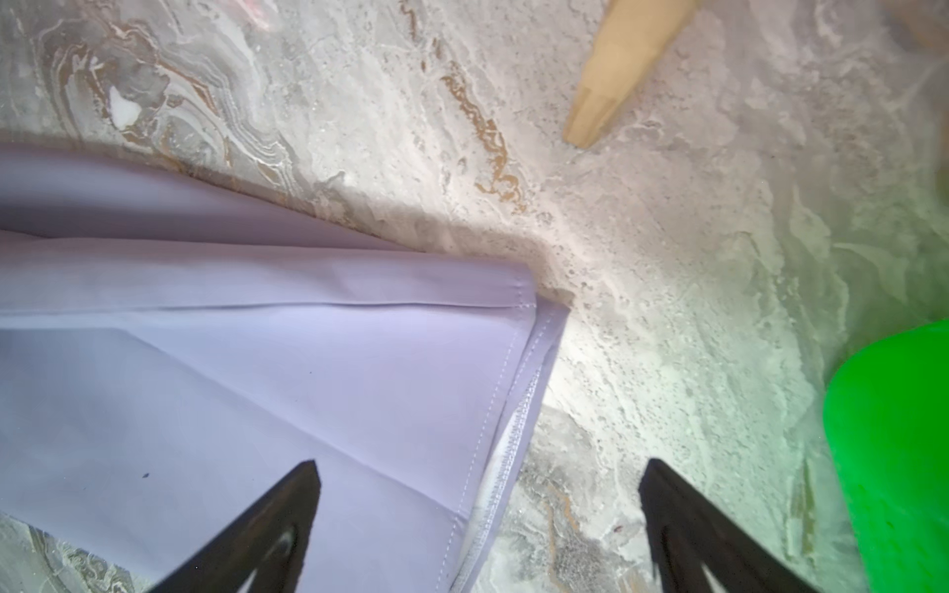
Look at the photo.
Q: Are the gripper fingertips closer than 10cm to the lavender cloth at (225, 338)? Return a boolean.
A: false
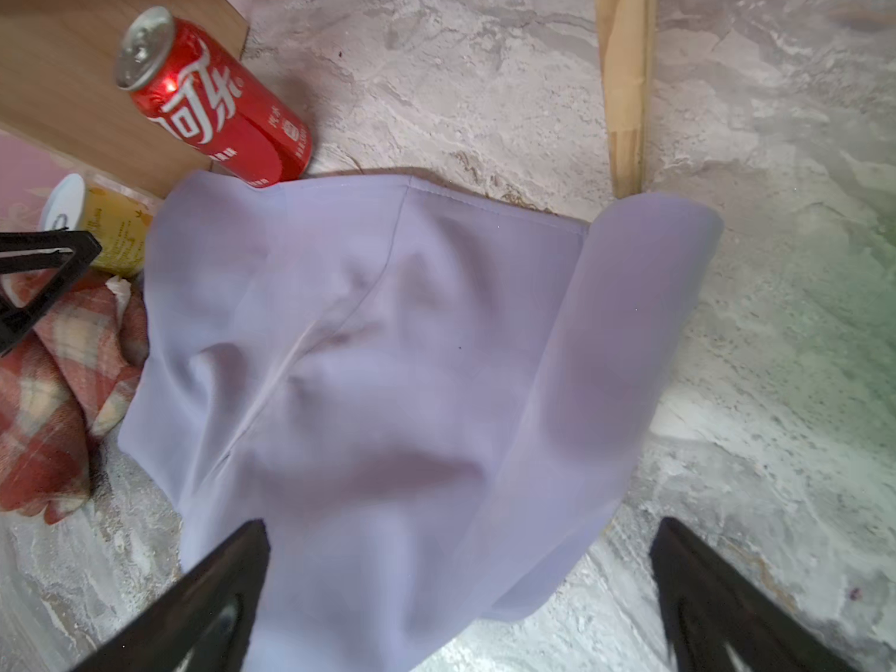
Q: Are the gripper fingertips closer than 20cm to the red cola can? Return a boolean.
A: false
